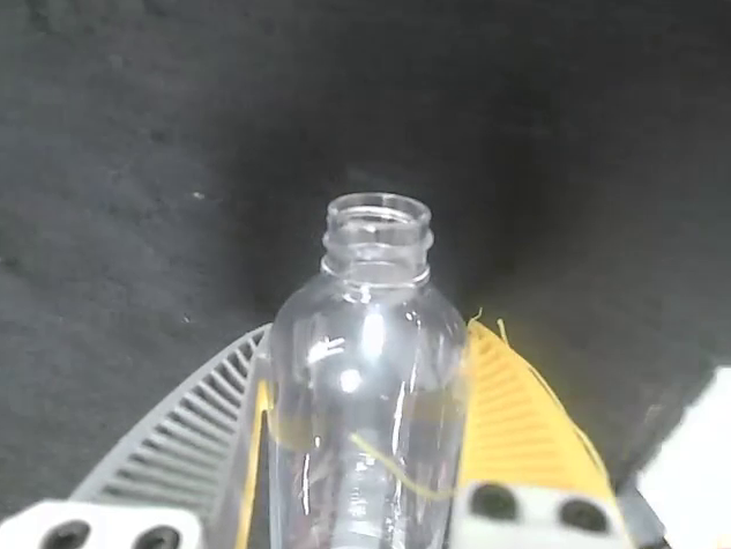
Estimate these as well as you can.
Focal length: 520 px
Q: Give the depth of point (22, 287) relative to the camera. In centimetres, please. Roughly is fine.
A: 11 centimetres
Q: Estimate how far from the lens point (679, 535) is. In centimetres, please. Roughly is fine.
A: 19 centimetres
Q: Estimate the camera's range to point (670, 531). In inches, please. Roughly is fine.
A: 7 inches
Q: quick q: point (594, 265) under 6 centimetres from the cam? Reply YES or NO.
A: NO
